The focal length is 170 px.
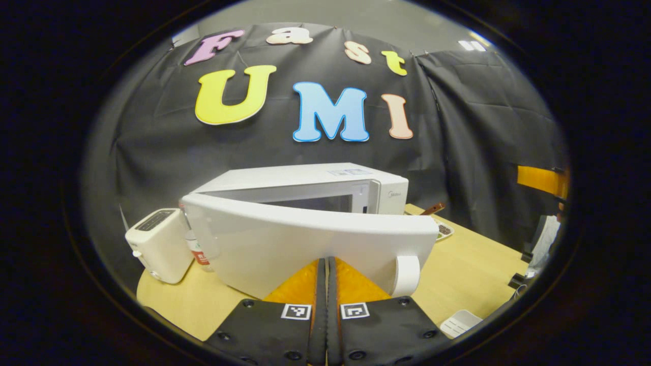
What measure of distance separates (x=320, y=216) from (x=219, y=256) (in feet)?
0.620

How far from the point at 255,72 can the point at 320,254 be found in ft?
2.542

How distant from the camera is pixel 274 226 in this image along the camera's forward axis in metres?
0.146

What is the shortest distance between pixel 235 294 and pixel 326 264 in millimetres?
316

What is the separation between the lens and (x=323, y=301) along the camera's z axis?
74mm

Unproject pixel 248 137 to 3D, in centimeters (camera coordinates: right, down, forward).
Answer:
(-29.8, -21.3, 54.7)

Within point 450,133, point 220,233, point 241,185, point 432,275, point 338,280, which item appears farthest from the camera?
point 450,133

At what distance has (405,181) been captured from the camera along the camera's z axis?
31.3 centimetres

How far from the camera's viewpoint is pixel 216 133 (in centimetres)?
49.1

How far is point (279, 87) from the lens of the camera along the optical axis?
0.547 meters

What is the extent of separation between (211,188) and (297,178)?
0.161 metres

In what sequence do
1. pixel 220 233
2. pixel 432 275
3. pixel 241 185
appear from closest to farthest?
pixel 220 233 < pixel 241 185 < pixel 432 275

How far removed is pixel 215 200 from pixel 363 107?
30.18 inches

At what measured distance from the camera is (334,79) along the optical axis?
2.045 ft

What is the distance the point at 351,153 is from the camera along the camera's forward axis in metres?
0.708

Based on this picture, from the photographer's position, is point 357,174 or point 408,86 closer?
point 357,174

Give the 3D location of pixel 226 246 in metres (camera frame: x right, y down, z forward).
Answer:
(-0.135, 0.092, 0.176)

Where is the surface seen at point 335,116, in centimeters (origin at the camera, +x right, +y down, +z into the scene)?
(4.0, -35.1, 65.4)

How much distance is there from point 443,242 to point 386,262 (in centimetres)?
48.3

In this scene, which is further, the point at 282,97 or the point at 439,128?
the point at 439,128

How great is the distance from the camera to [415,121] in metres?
0.820

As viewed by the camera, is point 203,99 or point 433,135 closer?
point 203,99

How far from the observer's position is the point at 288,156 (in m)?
0.620
